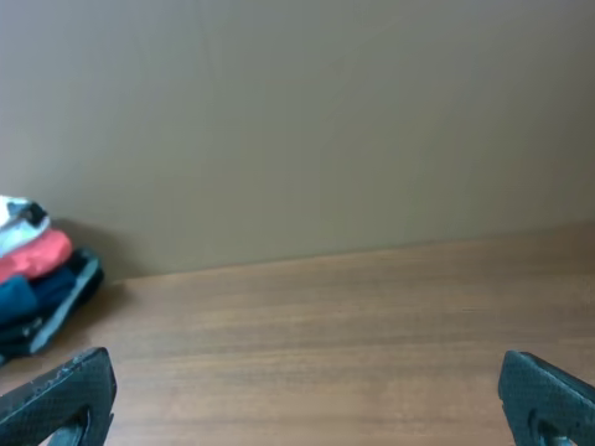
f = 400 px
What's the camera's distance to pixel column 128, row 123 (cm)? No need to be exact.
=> That's 62 centimeters.
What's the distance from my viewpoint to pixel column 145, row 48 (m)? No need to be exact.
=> 0.56 meters from the camera.
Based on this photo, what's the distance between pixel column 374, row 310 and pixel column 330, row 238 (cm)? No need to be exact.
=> They're about 18 centimeters apart.
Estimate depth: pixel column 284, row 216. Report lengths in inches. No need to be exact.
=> 25 inches, roughly.
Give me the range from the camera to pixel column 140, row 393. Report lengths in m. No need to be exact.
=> 0.43 meters.
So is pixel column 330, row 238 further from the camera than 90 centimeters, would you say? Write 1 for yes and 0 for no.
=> 0
